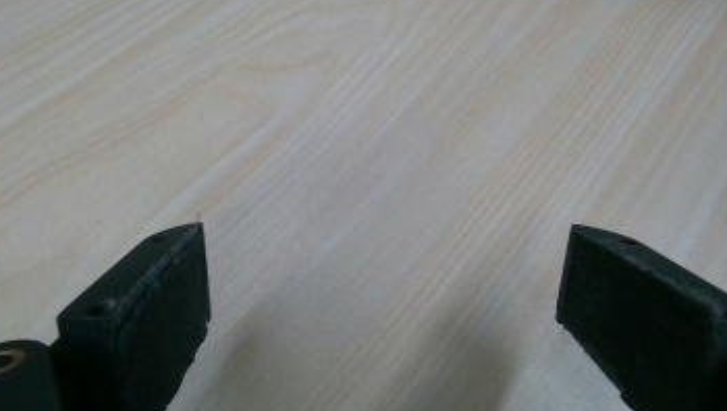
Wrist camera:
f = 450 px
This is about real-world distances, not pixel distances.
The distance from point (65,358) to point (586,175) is 14 centimeters.
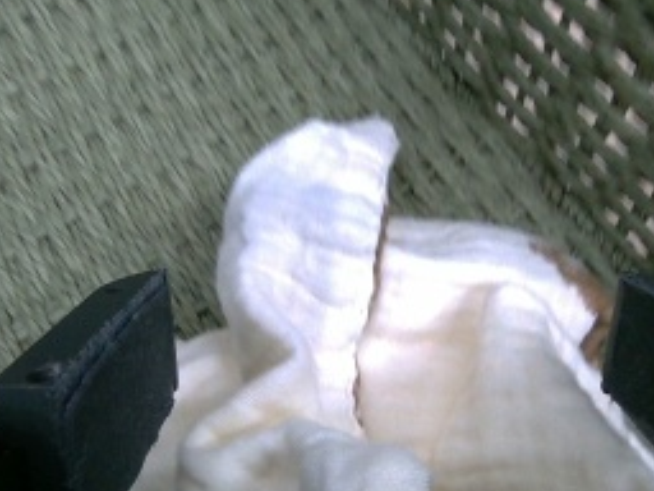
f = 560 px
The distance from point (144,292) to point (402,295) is 5 centimeters.
